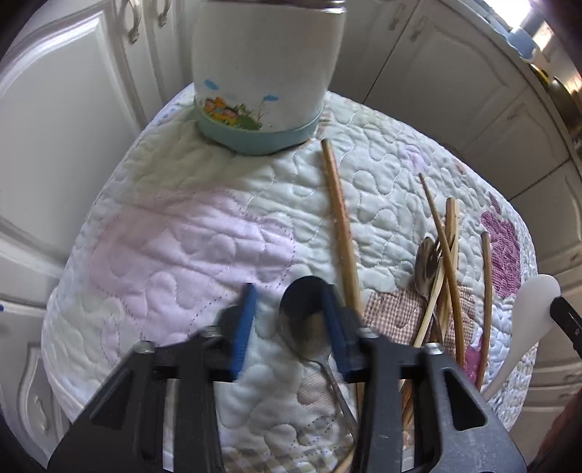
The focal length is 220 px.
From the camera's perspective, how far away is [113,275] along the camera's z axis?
109 mm

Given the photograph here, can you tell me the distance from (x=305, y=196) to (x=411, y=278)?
98mm

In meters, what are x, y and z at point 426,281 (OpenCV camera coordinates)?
(0.100, 0.031, 0.138)

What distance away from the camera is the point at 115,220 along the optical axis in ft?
0.396

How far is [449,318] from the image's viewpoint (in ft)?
0.458

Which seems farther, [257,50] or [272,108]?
[272,108]

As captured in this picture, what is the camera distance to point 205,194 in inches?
5.50

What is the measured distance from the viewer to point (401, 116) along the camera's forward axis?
66.3cm

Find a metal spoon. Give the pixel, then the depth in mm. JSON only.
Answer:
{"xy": [304, 316], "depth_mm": 111}

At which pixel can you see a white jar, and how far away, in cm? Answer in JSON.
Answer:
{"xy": [266, 69], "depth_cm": 9.5}

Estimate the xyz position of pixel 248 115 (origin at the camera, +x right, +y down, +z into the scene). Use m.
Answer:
(-0.024, -0.076, 0.124)

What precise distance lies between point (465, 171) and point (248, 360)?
0.297 metres

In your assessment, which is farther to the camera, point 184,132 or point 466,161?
point 466,161

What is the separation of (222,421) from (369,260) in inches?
5.53

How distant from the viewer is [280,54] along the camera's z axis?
8.7 centimetres

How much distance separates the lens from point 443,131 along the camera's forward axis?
631mm

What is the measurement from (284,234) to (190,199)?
6.6 cm

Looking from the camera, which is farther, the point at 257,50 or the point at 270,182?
the point at 270,182

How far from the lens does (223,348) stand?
73 millimetres

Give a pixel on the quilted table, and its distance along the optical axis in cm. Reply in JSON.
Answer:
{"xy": [182, 225], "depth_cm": 13.0}
